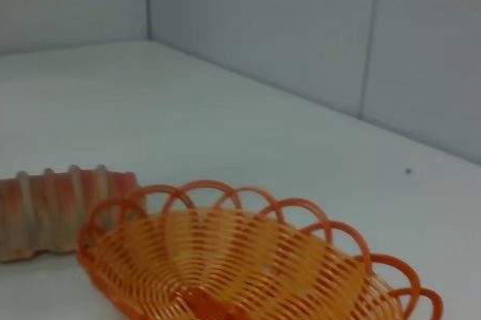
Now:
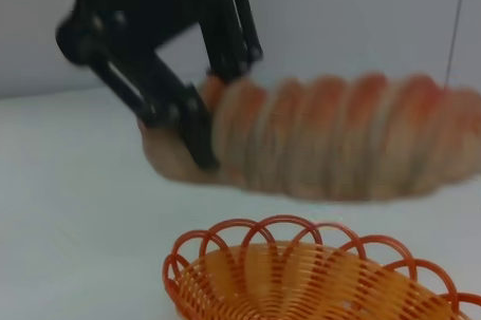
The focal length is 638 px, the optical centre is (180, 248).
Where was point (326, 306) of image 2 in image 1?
[246, 272]
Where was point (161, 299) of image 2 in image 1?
[80, 270]
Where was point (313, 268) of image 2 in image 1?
[233, 234]
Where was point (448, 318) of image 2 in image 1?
[362, 280]
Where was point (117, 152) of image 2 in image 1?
[41, 119]
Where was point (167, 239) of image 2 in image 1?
hidden
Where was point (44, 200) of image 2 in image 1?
out of view
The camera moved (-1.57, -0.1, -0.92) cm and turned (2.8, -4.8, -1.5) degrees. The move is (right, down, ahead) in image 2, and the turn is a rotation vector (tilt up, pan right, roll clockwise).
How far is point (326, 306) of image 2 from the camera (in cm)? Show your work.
Same point in image 1: (246, 272)
Lens distortion: small
With the camera's turn undone = (246, 272) rotated by (-2.8, 4.8, 1.5) degrees = (300, 306)
Shift in x = 300 - 326 = -26 px
Pixels from centre = 300 - 180 = 120 px
Depth = (focal length * move right - pixels from centre * move ahead) / shift = (638 * (-1.57) - 120 * (-0.92)) / (-26) = (-1001.66 - (-110.4)) / (-26) = -891.26 / (-26) = 34.3 cm
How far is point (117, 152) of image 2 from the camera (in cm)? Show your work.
Same point in image 1: (41, 119)
Lens distortion: small
With the camera's turn undone = (41, 119) rotated by (-2.8, 4.8, 1.5) degrees = (100, 150)
Shift in x = 100 - 117 = -17 px
Pixels from centre = 100 - 180 = -80 px
Depth = (focal length * move right - pixels from centre * move ahead) / shift = (638 * (-1.57) - (-80) * (-0.92)) / (-17) = (-1001.66 - 73.6) / (-17) = -1075.26 / (-17) = 63.3 cm
